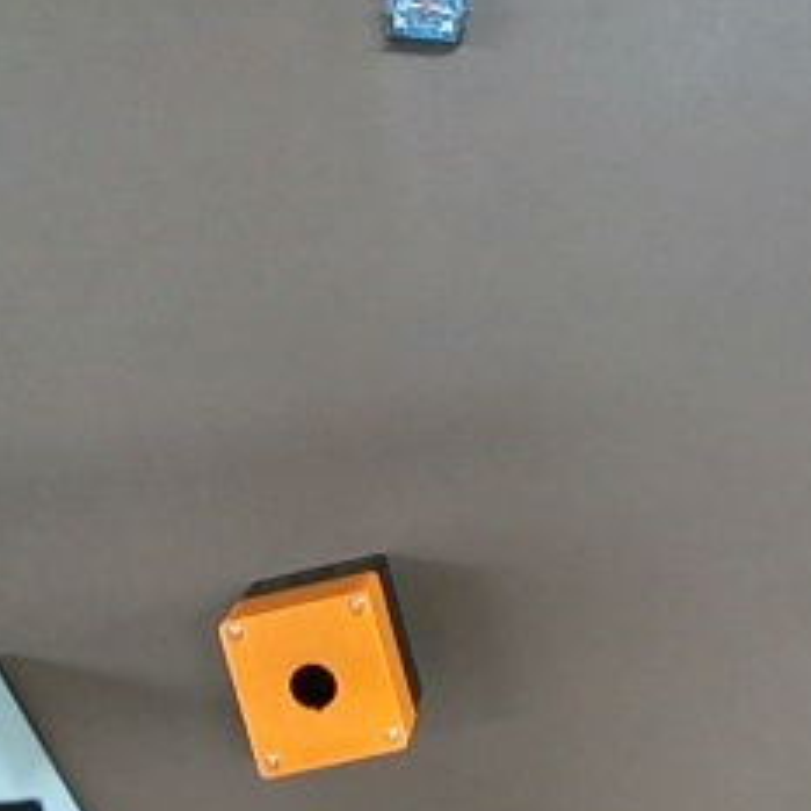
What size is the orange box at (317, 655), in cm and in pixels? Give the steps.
True size ≈ 8.8 cm
Edges: (298, 575), (344, 761)
Size in pixels = √((344 − 298)² + (761 − 575)²) = 192 px
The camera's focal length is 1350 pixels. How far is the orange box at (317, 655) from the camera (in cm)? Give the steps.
Depth = focal length × true size ÷ size in pixels = 1350 × 8.8 ÷ 192 = 61.9 cm
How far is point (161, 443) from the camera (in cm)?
67.0
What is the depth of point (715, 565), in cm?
66.9
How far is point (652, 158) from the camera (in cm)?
64.6
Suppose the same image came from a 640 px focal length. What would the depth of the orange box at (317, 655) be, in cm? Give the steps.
Depth = focal length × true size ÷ size in pixels = 640 × 8.8 ÷ 192 = 29.3 cm
